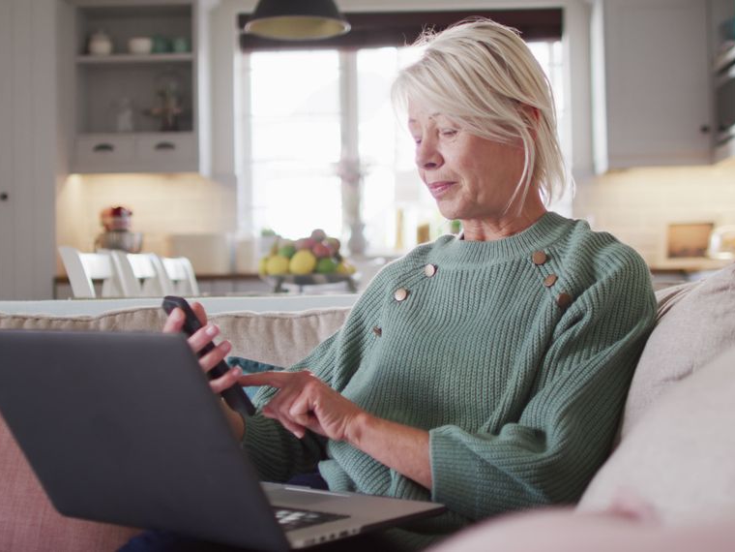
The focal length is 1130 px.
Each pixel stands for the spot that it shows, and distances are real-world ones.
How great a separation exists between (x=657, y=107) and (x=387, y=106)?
64.1 inches

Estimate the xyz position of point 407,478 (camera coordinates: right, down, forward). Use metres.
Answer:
(0.05, 0.24, 1.34)

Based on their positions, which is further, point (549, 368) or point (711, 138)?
point (711, 138)

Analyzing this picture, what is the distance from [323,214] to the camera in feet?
23.2

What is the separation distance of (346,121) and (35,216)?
1.94 m

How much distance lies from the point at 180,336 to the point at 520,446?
0.50 m

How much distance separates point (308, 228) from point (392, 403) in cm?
563

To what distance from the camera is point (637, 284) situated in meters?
1.38

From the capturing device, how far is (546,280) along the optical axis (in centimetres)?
140

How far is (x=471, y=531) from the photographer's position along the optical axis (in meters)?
0.45

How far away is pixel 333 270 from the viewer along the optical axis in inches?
149

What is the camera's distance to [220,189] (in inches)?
270

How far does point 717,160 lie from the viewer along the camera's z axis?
628cm

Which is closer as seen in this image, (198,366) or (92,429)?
(198,366)

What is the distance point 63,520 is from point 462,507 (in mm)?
611

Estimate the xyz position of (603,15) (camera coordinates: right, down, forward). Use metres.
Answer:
(1.33, -1.46, 6.31)

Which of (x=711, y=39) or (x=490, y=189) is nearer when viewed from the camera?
(x=490, y=189)

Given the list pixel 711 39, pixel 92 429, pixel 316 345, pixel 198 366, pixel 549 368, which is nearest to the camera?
pixel 198 366

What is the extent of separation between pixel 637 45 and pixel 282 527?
5758 mm

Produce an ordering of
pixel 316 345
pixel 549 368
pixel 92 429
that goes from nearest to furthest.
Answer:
pixel 92 429, pixel 549 368, pixel 316 345

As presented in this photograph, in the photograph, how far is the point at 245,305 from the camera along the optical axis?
2256 millimetres

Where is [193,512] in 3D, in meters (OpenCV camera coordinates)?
(-0.16, 0.22, 1.04)

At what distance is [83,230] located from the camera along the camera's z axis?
22.6ft
